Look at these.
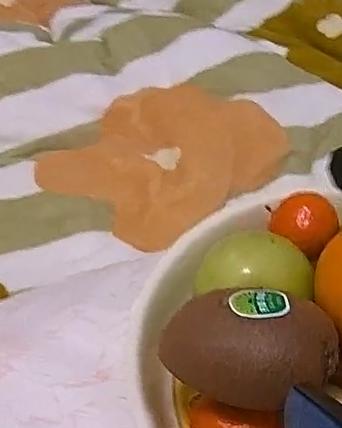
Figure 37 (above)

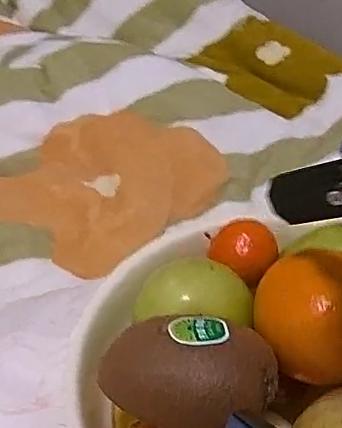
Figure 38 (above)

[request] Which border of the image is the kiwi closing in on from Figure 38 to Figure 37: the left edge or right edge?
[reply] right edge
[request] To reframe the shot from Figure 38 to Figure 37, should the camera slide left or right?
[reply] left
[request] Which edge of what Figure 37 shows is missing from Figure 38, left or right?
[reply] left
